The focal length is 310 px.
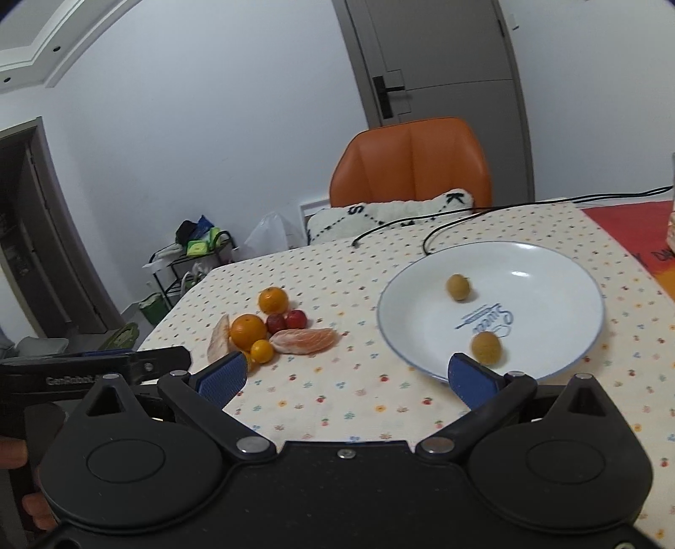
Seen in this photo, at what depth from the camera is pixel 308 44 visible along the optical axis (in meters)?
1.315

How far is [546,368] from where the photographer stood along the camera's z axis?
185mm

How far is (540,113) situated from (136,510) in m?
1.722

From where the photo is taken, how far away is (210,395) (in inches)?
3.76

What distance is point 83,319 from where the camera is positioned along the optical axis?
2234 millimetres

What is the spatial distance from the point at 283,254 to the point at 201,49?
66.42 inches

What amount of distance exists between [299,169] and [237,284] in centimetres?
133.1

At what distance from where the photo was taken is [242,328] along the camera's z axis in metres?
0.321

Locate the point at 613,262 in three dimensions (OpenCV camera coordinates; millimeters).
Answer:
(322, -20, 279)

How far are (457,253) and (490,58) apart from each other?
5.111ft

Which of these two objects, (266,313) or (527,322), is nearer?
(527,322)

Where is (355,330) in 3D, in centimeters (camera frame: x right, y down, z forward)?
(0.9, 5.2, 32.2)

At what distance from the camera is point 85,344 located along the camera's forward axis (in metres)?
2.160

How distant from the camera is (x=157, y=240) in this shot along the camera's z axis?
2.017 metres

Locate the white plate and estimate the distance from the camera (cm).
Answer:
[549, 262], 27.4 cm

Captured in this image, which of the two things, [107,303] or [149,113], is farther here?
[107,303]

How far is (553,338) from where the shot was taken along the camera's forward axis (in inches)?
8.70

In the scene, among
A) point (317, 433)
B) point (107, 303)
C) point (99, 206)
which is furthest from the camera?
point (107, 303)
